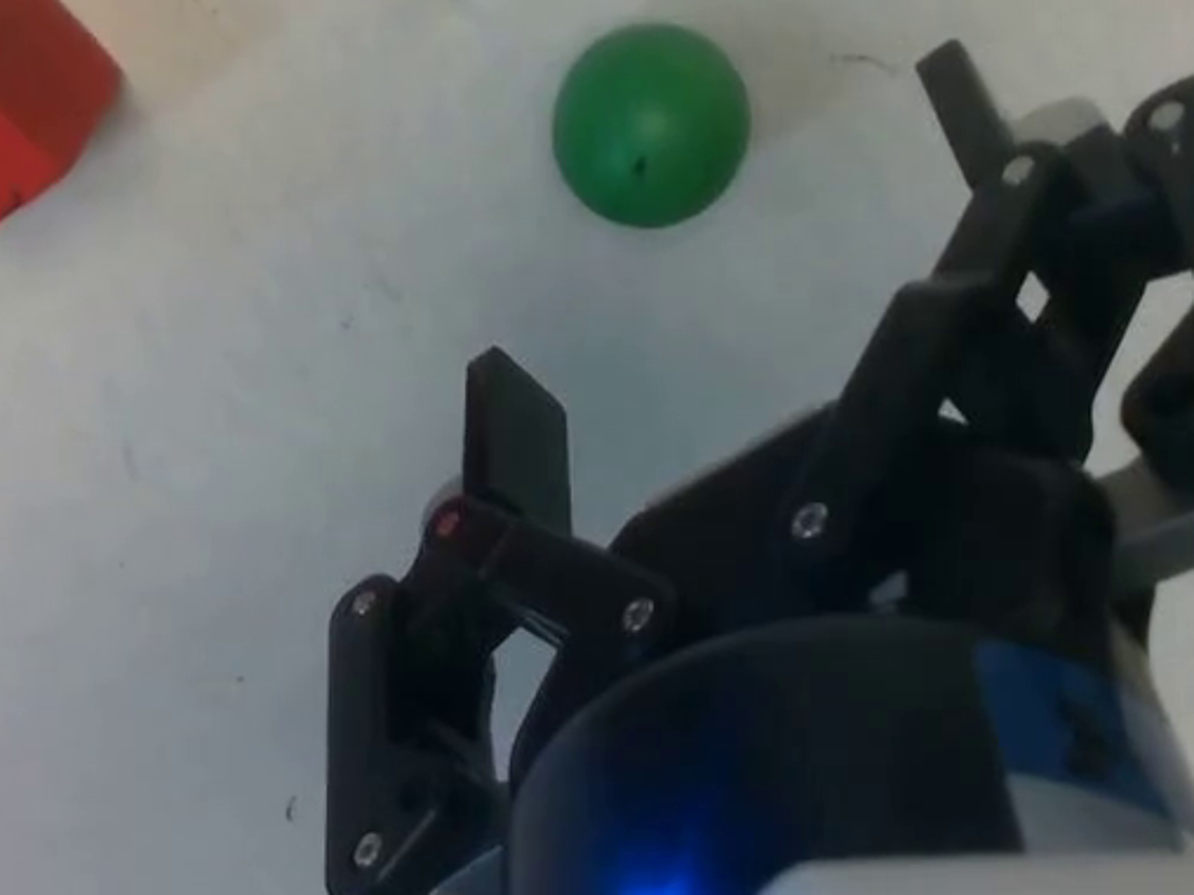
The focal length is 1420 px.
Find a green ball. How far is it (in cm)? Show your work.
Position in the image: (654, 109)
Edges: (651, 24), (651, 226)
Apparent size = 226 - 24 = 202 px
True size ≈ 4.3 cm
Distance = focal length × true size / apparent size = 1420 × 4.3 / 202 = 30.2 cm
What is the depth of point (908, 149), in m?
0.346
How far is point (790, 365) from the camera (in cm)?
38.9
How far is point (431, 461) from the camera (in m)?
0.413
